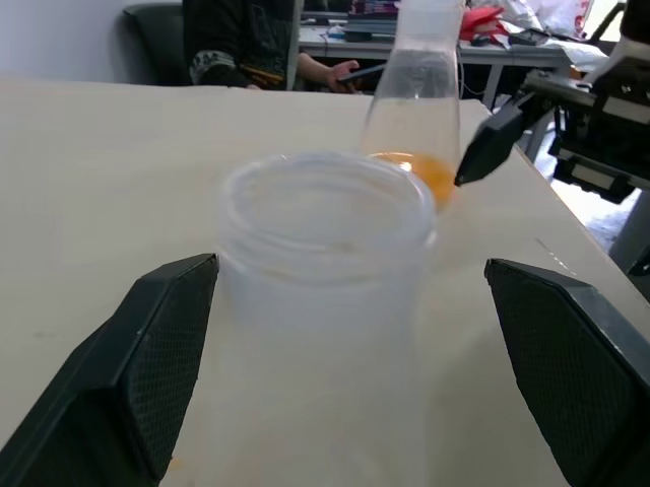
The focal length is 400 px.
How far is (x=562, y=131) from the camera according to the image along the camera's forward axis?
8.50 inches

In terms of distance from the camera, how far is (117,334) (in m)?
0.06

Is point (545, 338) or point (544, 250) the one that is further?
point (544, 250)

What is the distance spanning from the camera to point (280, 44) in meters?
1.10

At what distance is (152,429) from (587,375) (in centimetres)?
7.1

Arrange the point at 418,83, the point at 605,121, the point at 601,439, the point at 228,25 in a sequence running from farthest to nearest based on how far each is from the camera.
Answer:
the point at 228,25
the point at 418,83
the point at 605,121
the point at 601,439

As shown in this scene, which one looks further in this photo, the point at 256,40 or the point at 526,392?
the point at 256,40

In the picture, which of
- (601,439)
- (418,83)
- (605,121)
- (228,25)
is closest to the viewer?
(601,439)

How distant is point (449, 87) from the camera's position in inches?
11.73

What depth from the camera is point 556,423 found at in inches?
2.79

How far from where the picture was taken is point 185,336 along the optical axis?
0.08m

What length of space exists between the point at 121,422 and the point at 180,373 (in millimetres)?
17

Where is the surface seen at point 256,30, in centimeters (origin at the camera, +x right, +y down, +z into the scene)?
(-18.0, -57.1, 105.3)

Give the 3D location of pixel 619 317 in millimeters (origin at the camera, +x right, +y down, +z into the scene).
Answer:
(49, 12, 66)

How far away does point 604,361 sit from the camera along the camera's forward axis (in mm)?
61

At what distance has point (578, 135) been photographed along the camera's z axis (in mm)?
211

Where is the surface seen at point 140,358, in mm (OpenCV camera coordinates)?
(-28, 17, 61)

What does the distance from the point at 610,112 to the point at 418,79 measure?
132 millimetres

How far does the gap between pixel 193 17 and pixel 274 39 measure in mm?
214

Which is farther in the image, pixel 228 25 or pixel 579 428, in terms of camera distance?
pixel 228 25

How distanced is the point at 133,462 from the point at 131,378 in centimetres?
1.5

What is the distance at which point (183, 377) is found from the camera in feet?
0.25

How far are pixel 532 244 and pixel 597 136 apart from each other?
12.9cm
